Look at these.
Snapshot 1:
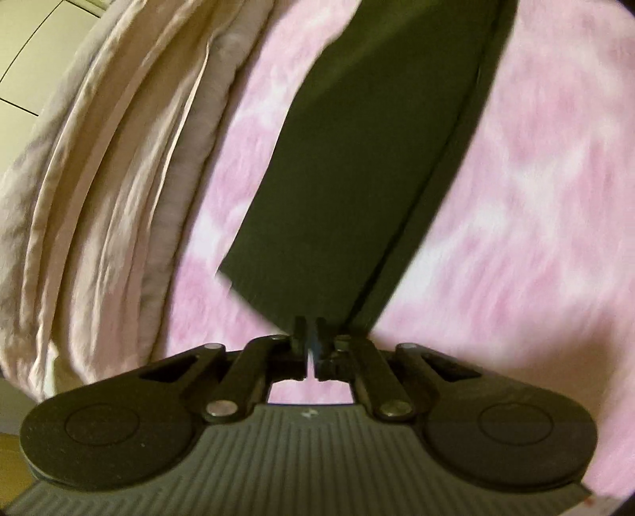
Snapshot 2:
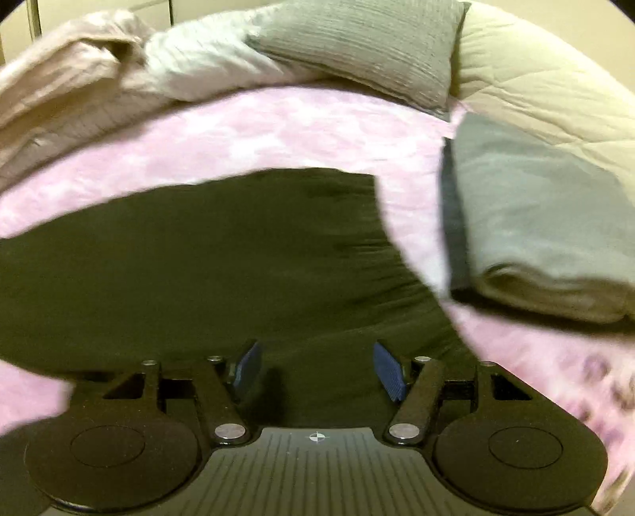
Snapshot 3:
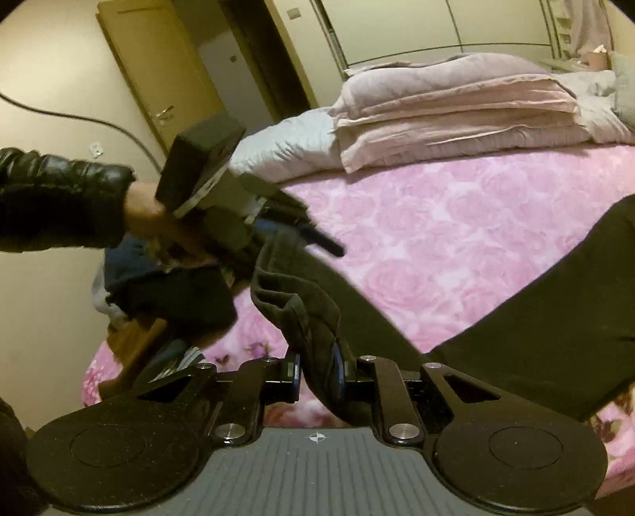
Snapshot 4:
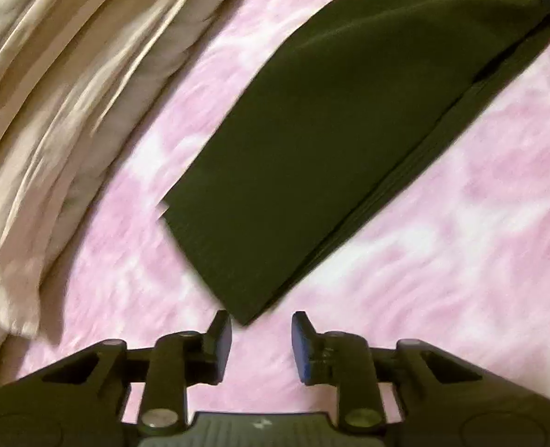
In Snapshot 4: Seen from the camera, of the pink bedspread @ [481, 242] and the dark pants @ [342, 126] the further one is the dark pants.
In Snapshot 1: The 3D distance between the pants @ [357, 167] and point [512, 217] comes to 0.118 m.
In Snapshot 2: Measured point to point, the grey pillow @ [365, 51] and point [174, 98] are 0.420 m apart.
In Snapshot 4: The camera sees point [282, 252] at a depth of 0.259 m.
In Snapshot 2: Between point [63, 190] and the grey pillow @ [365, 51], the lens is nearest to point [63, 190].
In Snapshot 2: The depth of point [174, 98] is 0.502 m.
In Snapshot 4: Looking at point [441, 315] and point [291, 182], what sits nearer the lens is point [441, 315].
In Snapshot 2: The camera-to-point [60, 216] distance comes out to 0.314 m.
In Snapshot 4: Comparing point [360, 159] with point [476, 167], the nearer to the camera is point [476, 167].
